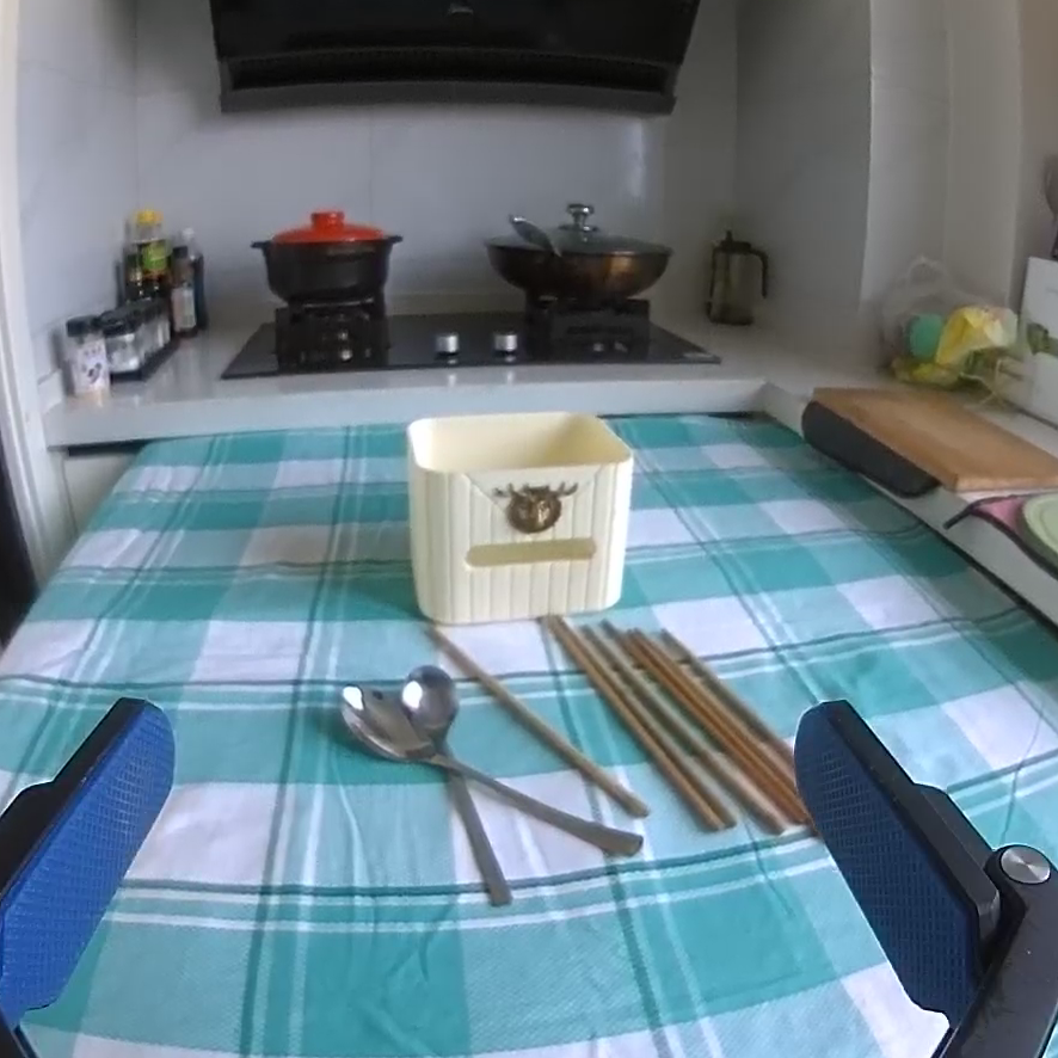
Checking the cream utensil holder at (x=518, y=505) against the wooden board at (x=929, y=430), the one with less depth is the cream utensil holder.
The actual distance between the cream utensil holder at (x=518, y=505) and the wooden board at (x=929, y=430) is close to 557 millimetres.
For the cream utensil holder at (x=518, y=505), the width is 160 millimetres.
